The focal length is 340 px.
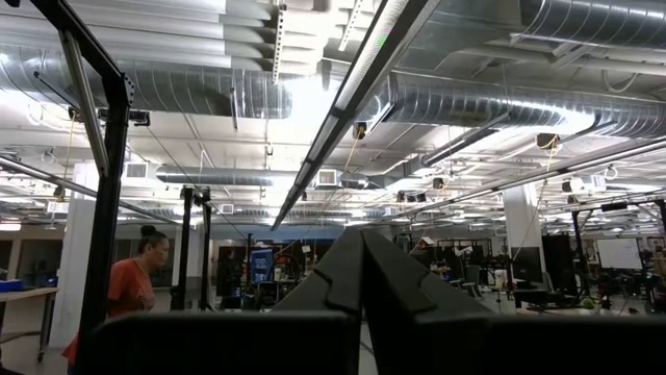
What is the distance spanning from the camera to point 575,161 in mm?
3911

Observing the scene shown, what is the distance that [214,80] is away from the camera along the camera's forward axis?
7.140 ft

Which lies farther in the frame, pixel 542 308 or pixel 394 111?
pixel 542 308

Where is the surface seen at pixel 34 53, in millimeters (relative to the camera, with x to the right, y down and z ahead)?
(-1756, -790, 1973)

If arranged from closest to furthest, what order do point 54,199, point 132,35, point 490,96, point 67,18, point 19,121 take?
1. point 67,18
2. point 132,35
3. point 490,96
4. point 19,121
5. point 54,199

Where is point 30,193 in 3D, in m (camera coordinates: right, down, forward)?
(-3.903, 0.069, 4.319)

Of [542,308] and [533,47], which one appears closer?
[533,47]

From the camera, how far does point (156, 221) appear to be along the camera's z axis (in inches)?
177.27

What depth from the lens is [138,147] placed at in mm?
3793

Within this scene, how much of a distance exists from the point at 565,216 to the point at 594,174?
671 millimetres

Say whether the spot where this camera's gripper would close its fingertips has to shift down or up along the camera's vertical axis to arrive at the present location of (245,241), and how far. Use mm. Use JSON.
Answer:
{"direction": "down", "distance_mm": 708}

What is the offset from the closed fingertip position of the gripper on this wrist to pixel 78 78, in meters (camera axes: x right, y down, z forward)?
(-0.477, -0.219, 0.505)

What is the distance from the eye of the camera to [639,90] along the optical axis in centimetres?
272.3

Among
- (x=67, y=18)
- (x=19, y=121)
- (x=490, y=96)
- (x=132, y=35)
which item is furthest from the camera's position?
(x=19, y=121)

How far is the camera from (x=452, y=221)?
16.395ft

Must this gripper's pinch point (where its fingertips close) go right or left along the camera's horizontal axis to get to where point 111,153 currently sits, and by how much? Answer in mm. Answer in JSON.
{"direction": "left", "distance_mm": 466}

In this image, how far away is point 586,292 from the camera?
11.209 ft

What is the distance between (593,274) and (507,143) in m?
1.794

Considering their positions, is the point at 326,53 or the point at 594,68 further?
the point at 594,68

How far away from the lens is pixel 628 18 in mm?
1616

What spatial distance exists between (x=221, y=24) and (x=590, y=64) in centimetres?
245.9

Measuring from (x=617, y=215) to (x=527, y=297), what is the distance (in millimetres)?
1598

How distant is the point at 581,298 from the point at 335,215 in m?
3.050

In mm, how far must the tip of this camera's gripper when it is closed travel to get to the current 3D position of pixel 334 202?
4821

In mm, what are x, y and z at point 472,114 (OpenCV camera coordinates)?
(1020, -537, 2449)

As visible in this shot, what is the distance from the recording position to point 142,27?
6.452 ft

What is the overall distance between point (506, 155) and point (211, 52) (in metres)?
3.546
